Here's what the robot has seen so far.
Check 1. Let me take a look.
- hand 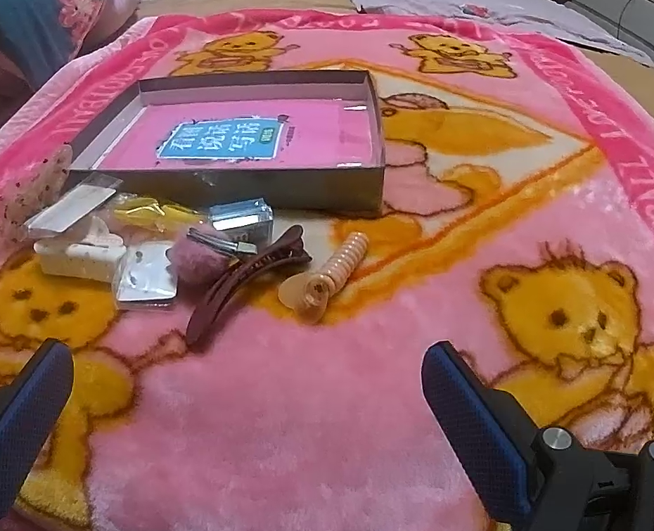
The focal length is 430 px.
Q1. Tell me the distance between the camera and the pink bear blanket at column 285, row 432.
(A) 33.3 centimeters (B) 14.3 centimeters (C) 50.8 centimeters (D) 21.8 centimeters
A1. D

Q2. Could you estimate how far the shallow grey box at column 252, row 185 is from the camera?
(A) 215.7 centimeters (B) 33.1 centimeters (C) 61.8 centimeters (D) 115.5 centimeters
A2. B

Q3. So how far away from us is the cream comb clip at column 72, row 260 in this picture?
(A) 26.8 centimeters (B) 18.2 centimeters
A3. A

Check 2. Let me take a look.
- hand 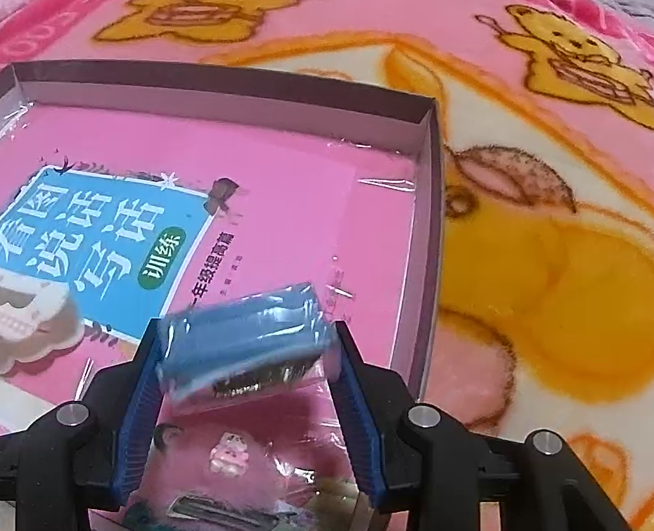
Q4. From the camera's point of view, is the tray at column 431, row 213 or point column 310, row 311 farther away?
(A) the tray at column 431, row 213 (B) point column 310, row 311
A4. A

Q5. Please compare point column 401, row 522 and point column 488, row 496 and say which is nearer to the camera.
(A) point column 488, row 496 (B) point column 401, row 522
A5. A

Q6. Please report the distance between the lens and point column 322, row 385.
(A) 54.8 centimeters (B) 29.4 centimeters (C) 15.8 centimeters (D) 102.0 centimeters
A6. C

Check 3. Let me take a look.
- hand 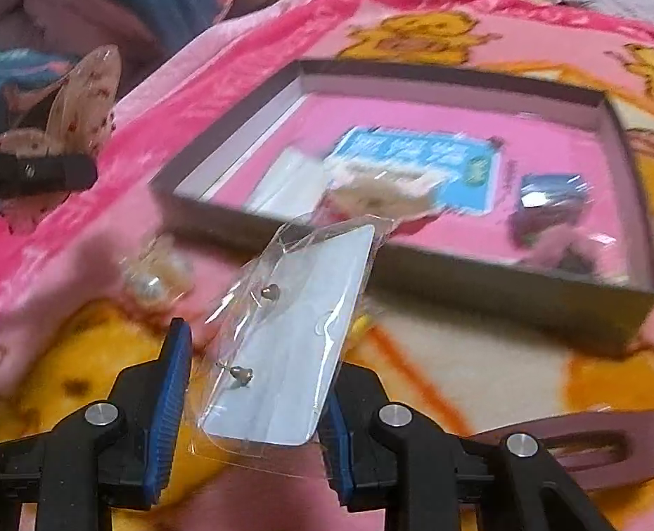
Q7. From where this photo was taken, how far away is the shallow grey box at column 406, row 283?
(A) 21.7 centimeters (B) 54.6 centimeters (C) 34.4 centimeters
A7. A

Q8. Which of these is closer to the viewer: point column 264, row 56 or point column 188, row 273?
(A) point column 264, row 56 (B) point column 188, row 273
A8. B

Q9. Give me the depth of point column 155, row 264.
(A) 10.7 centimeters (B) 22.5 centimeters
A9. B

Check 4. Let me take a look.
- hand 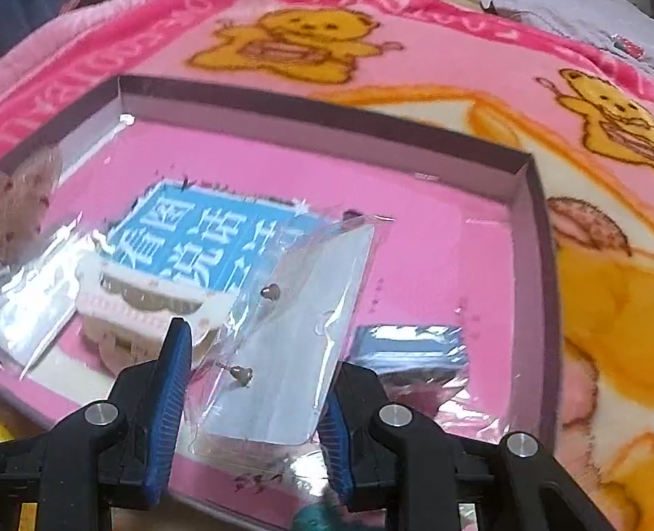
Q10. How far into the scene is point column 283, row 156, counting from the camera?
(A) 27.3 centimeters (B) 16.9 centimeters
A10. A

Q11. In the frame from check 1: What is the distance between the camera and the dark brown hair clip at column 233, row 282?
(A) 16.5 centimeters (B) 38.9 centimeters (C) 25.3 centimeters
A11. C

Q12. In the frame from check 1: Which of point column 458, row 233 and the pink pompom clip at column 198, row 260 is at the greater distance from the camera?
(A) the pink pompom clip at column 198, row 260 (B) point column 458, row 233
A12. B

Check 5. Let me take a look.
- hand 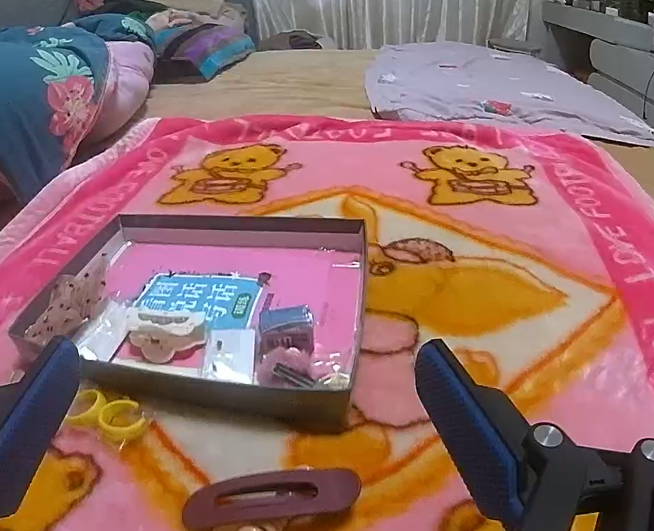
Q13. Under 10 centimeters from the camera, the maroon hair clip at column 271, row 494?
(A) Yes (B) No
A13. B

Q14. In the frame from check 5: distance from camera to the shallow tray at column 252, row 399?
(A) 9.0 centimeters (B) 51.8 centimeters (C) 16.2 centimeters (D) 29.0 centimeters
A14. D

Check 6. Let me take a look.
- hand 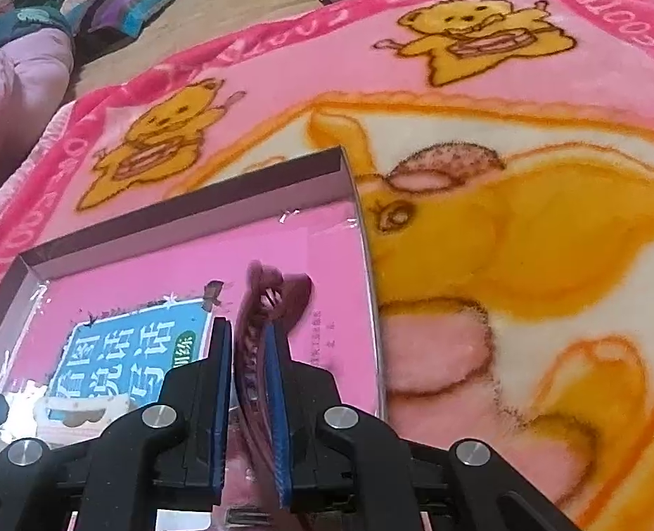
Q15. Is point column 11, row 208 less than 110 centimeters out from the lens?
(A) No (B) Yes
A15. B

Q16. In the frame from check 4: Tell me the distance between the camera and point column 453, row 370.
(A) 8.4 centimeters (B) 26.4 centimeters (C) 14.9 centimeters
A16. C

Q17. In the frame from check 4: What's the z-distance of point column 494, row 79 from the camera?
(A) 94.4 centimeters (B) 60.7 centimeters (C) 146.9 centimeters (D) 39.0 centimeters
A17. D

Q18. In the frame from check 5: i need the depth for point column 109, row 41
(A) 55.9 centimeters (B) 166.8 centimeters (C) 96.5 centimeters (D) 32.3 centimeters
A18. C

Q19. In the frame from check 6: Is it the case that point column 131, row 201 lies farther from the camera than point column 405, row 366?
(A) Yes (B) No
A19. A

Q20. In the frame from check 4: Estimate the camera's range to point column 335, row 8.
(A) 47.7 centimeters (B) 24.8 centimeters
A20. A

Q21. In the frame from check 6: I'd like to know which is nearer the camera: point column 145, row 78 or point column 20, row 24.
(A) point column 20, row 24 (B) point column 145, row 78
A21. B

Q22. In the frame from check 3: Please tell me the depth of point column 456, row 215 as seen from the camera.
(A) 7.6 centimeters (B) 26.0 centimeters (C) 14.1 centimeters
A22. B

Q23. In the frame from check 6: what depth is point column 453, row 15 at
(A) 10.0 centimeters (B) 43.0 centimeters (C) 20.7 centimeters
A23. B

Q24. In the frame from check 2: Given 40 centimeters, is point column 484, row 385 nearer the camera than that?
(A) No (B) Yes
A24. B

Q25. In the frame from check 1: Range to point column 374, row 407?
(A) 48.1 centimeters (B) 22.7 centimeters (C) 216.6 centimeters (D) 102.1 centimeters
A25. B

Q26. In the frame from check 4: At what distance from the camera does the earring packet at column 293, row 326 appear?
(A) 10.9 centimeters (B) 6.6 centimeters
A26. A

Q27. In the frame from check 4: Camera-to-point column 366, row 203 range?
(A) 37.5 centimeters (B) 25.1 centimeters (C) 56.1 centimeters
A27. B

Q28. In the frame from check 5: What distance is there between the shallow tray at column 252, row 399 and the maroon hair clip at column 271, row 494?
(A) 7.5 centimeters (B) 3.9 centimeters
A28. A

